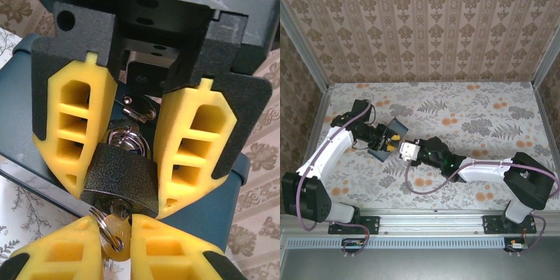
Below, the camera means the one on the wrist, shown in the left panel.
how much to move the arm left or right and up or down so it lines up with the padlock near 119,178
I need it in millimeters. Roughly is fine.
right 2 mm, up 19 mm

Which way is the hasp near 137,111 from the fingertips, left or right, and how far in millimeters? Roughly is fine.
right 14 mm

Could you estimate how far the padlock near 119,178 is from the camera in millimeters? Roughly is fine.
approximately 92 mm

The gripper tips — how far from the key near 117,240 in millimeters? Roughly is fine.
approximately 6 mm

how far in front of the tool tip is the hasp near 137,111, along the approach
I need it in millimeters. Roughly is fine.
approximately 59 mm

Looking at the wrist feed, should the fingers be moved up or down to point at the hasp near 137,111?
up

